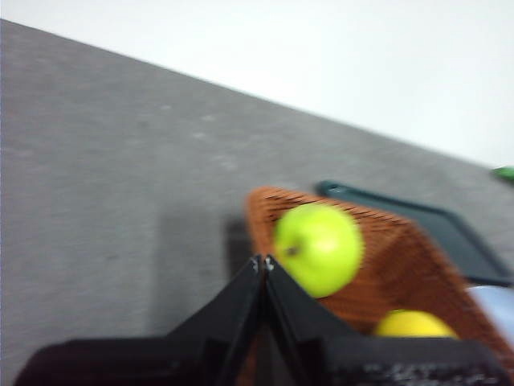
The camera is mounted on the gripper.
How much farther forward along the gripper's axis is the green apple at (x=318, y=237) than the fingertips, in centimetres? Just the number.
12.0
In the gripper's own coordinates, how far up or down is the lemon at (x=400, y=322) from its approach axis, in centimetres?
down 9.8
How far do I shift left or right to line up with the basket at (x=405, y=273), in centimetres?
right 13.8
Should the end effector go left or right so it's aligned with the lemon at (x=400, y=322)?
right
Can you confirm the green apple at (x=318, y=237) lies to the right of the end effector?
yes
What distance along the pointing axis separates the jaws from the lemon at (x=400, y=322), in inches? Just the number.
3.5
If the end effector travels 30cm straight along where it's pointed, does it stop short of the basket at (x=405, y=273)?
no
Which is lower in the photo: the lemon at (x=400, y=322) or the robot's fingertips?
the lemon at (x=400, y=322)
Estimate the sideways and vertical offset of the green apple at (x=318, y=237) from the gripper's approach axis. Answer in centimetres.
right 4.0, down 5.0
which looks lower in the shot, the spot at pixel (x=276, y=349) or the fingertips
the spot at pixel (x=276, y=349)
